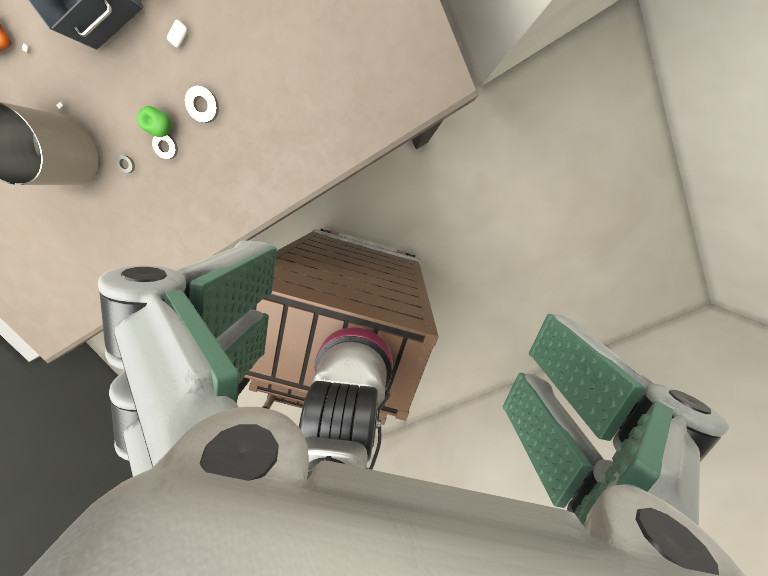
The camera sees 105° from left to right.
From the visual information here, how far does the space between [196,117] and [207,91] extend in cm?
5.9

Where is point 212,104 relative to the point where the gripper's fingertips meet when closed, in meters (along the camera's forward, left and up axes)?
(0.504, 0.374, 0.413)

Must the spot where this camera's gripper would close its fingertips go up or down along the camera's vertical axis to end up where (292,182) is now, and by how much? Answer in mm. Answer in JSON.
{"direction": "up", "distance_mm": 265}

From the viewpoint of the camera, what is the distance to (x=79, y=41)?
1.903 feet

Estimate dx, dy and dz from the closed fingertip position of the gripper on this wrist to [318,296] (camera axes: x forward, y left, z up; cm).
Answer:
(57.7, 16.3, -0.1)

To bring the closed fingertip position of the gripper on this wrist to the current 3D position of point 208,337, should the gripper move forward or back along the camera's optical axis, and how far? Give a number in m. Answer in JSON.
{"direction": "back", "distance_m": 0.073}

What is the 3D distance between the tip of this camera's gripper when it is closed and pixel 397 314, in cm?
60.9

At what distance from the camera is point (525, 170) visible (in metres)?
1.336

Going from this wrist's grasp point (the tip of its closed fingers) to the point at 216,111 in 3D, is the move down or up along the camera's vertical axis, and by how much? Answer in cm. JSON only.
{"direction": "up", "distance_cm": 40.2}

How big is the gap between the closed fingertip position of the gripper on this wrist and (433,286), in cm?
143.6

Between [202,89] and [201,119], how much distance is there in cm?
5.8

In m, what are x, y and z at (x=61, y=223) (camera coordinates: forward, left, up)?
(0.746, 0.816, 0.163)

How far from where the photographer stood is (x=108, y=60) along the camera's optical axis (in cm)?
62.2

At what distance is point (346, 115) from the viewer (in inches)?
24.98

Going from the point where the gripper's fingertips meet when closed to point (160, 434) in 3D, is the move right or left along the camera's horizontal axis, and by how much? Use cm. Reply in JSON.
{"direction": "left", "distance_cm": 3.9}

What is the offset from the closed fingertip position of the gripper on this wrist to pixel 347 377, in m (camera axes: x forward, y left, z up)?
(0.454, 0.079, -0.157)

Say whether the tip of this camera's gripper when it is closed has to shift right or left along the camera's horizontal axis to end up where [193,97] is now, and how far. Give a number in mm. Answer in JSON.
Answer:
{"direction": "left", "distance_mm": 413}

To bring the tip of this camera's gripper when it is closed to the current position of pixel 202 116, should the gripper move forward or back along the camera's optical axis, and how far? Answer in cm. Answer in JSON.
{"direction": "forward", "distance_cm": 51.2}

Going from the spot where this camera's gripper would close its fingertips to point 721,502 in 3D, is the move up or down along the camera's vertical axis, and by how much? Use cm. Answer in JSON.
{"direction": "down", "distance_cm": 63.0}

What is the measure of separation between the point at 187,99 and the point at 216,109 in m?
0.062
